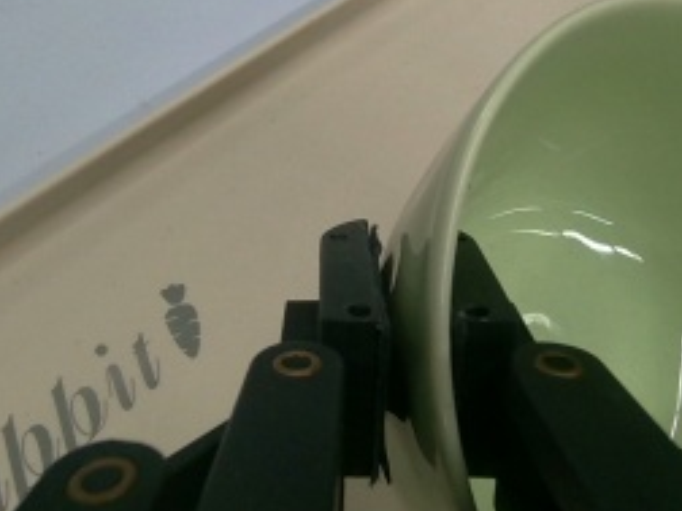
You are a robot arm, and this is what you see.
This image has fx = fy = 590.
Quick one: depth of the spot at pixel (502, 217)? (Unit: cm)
Roughly 13.9 centimetres
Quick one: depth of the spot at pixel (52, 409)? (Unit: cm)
Roughly 14.2 centimetres
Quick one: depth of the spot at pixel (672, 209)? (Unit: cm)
Roughly 12.3 centimetres
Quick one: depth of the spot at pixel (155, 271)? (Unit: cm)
Roughly 15.7 centimetres
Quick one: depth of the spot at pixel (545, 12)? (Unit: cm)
Roughly 22.1 centimetres
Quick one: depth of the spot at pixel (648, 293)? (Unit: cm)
Roughly 13.6 centimetres
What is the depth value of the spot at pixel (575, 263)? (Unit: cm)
Roughly 14.2 centimetres
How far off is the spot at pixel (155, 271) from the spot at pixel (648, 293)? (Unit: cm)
Roughly 12.2 centimetres
